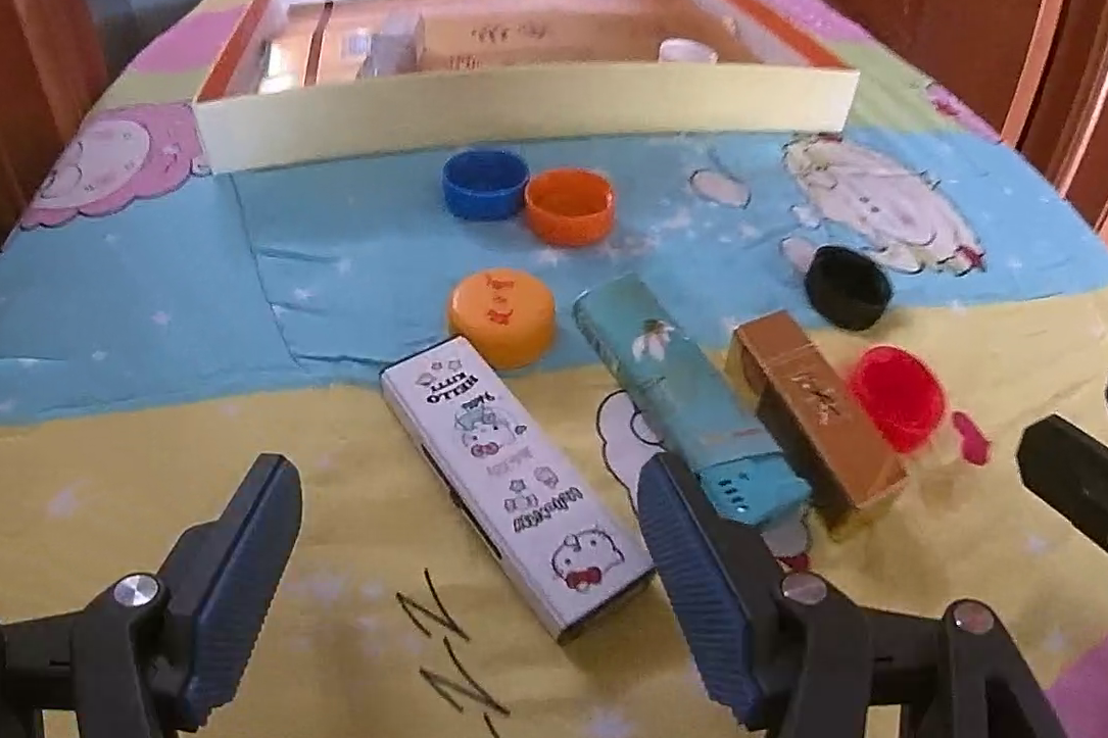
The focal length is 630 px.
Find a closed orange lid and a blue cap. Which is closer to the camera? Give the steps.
Closed orange lid: at (501, 318), depth ≈ 16.1 cm
Blue cap: at (485, 187), depth ≈ 21.6 cm
Depths: 16.1 < 21.6
Answer: closed orange lid
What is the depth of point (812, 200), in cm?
21.9
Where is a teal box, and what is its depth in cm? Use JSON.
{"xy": [676, 394], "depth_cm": 14.5}
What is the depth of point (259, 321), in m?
0.178
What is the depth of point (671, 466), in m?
0.106
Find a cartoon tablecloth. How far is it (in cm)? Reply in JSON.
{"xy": [92, 239], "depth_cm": 21.0}
